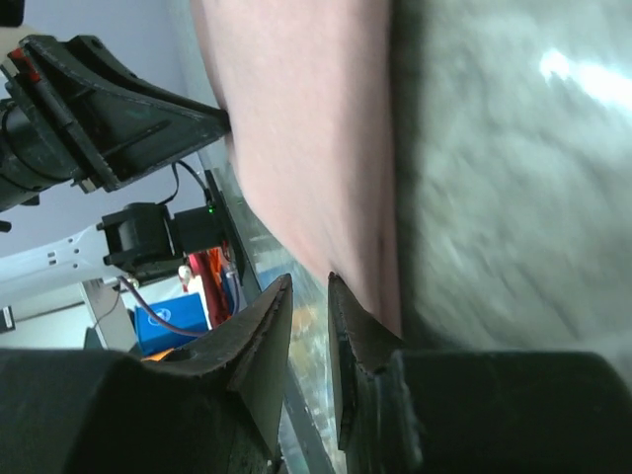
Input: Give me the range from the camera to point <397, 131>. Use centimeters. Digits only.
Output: 9.0
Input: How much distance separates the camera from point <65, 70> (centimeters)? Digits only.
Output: 23.5
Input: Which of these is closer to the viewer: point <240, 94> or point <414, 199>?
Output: point <414, 199>
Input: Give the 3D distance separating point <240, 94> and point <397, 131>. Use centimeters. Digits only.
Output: 13.0
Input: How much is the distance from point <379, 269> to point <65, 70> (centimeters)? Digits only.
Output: 24.2
